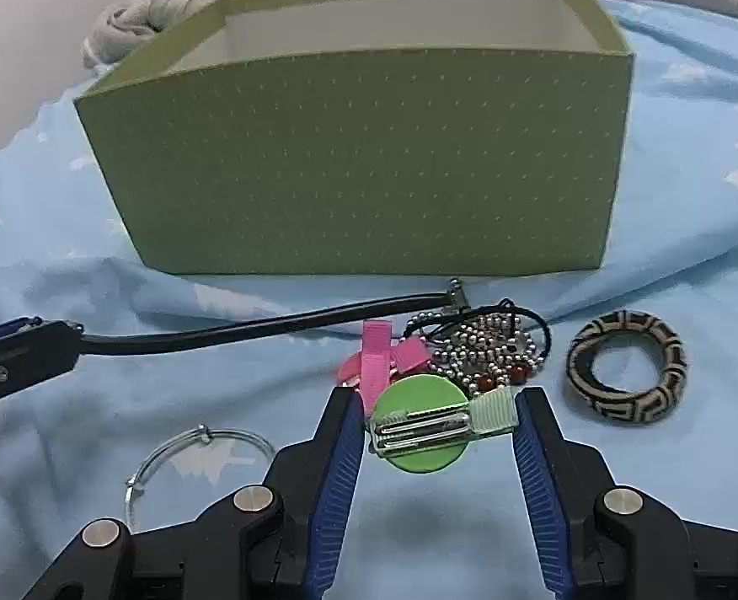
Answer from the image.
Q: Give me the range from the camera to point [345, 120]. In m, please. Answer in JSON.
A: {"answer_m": 0.195}
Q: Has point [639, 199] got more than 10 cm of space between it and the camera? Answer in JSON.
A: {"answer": true}
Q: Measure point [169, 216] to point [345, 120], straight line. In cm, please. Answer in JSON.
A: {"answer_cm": 10.6}
